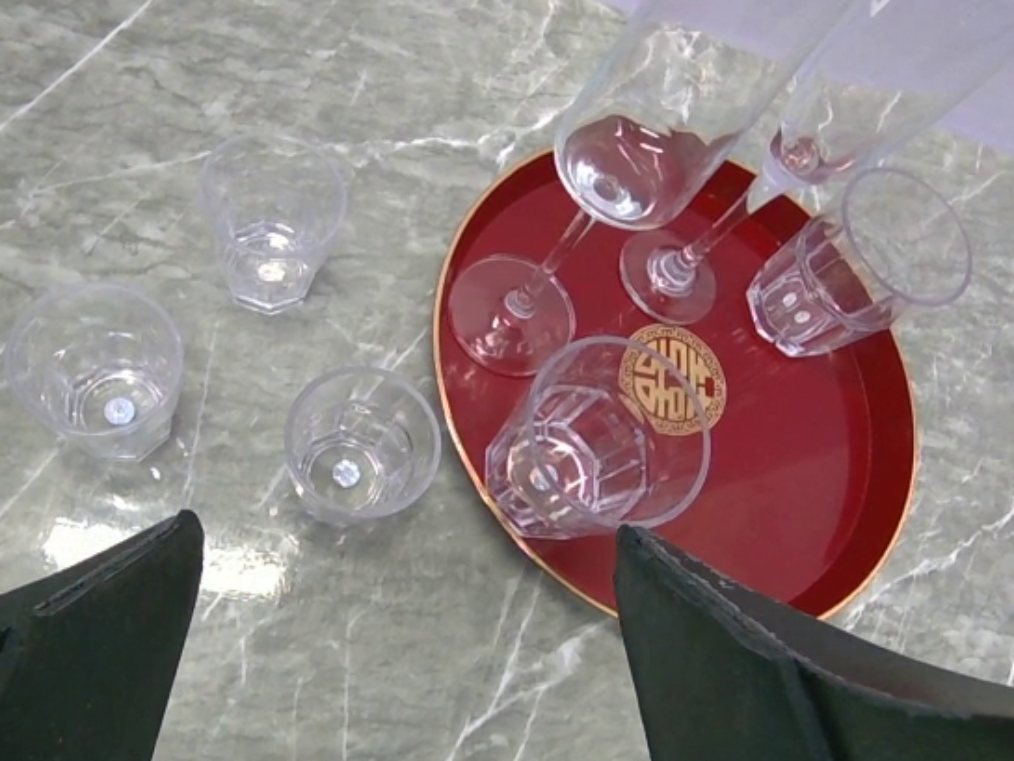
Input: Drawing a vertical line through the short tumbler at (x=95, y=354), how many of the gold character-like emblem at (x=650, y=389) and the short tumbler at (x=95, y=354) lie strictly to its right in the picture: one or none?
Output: one
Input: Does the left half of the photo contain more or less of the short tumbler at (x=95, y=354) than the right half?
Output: more
